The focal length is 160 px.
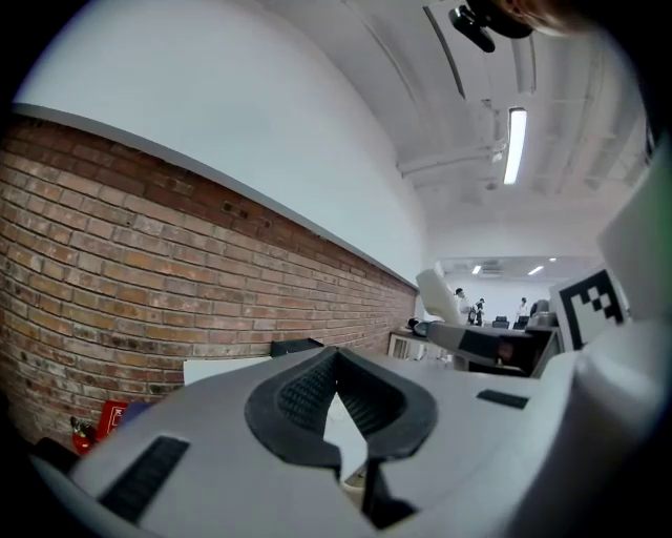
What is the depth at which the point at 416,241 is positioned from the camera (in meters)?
2.38

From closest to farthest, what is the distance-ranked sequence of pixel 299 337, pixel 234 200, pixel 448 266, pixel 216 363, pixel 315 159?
pixel 216 363 < pixel 234 200 < pixel 315 159 < pixel 299 337 < pixel 448 266

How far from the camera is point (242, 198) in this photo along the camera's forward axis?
60.6 centimetres

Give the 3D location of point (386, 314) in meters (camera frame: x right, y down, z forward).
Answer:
(0.598, 0.539, 1.792)

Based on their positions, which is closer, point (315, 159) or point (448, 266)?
point (315, 159)

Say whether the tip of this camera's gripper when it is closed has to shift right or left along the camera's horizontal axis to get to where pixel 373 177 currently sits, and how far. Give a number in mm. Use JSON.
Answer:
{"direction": "right", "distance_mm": 315}

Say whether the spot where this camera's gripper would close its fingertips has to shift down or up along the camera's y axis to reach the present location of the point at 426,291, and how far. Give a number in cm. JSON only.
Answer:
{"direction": "up", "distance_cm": 2.7}

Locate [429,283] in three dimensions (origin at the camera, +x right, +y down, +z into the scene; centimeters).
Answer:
(11.2, 1.7, 17.4)

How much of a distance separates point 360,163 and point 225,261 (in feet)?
3.79

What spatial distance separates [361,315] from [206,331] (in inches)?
44.77

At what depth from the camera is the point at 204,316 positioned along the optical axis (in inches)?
19.48

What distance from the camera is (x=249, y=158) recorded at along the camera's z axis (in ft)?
1.58

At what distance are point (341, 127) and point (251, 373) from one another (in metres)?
1.38

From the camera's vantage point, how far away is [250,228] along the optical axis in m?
0.65

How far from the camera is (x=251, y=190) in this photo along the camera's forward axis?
0.53m

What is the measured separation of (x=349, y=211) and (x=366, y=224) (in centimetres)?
22.7

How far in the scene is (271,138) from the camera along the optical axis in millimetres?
538

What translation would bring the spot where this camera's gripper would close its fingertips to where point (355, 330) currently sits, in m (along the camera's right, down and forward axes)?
(0.151, 0.461, 1.167)

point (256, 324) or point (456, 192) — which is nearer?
point (256, 324)

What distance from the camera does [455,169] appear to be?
193.6cm

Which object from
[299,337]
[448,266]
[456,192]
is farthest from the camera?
[448,266]

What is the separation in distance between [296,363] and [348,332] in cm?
120.2

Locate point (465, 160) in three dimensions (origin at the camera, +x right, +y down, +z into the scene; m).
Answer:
(1.580, -1.337, 1.385)

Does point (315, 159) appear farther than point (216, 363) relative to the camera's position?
Yes

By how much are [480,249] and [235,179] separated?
12.370 feet

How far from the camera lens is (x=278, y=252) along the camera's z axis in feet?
2.49

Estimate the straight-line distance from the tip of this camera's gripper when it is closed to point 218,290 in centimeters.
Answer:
64.7
